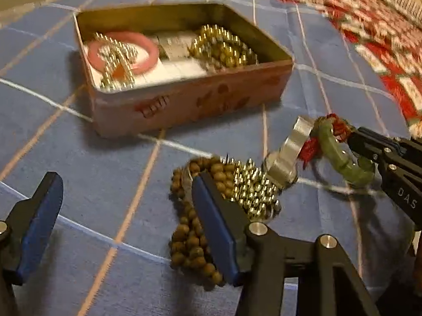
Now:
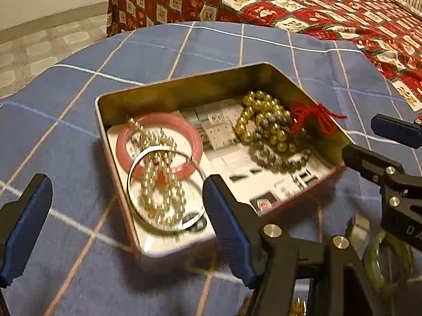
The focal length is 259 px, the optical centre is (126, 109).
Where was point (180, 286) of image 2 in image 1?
[132, 148]
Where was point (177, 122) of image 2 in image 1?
[140, 39]
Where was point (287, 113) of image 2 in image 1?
[236, 39]
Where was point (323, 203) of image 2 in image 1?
[268, 107]
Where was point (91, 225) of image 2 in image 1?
[60, 102]
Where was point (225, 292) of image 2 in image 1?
[171, 154]
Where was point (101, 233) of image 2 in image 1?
[69, 107]
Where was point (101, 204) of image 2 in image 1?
[71, 90]
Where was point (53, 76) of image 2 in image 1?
[41, 12]
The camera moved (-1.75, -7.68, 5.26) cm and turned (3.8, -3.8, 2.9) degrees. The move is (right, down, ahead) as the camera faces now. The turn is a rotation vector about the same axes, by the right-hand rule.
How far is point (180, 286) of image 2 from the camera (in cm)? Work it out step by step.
Same point in image 1: (132, 148)
Lens distortion: too large to triangulate
Depth ≈ 14.1 cm
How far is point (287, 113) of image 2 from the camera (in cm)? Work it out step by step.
Same point in image 1: (236, 39)
Lens distortion: too large to triangulate
Depth ≈ 22.5 cm
